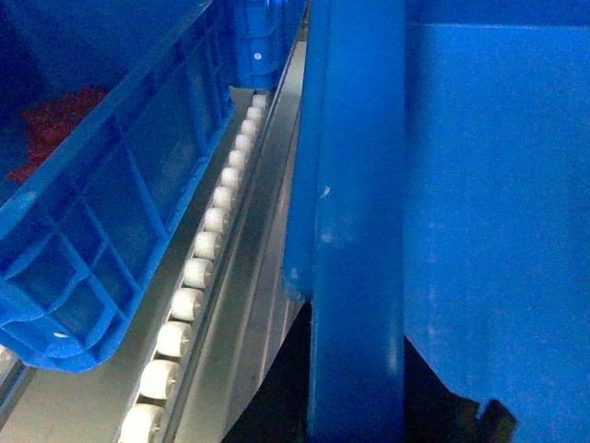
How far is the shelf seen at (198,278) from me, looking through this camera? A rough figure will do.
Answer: Estimated at 0.36 m.
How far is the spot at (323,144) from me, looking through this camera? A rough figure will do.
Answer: Estimated at 0.07 m.
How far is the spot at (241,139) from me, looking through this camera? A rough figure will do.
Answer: Estimated at 0.49 m.
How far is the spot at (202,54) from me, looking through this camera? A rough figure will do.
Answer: Estimated at 0.39 m.
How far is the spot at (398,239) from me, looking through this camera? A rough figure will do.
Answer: Estimated at 0.07 m.
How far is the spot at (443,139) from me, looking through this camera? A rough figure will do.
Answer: Estimated at 0.24 m.
